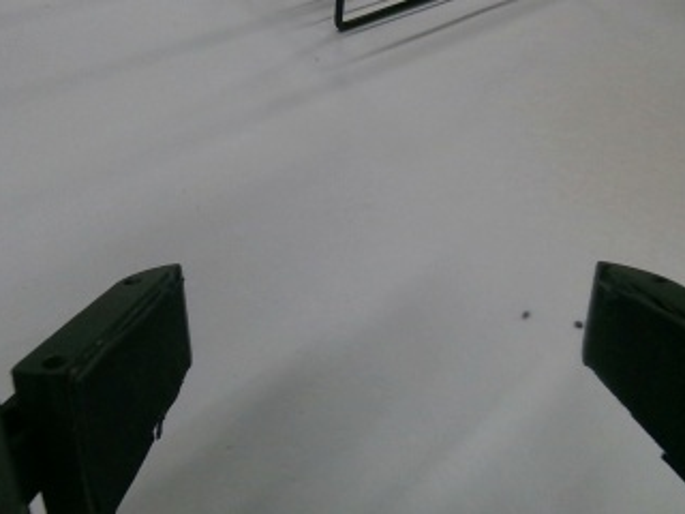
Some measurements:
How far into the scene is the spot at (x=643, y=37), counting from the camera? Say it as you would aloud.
Two hundred eighty-one millimetres.
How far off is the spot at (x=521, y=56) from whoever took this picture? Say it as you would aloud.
Two hundred fifty-three millimetres.
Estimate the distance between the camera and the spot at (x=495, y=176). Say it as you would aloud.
One hundred ninety-seven millimetres.
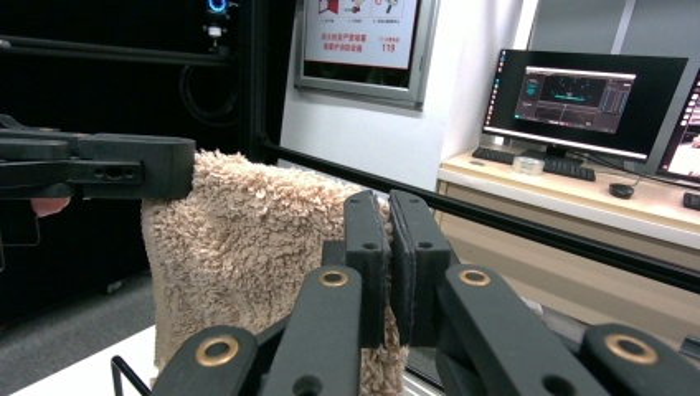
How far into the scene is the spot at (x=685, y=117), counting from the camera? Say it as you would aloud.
One thousand one hundred seventy-two millimetres.
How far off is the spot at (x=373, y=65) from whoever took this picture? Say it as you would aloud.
One thousand three hundred sixty-two millimetres.
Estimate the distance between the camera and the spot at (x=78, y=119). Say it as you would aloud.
One thousand one hundred fourteen millimetres.
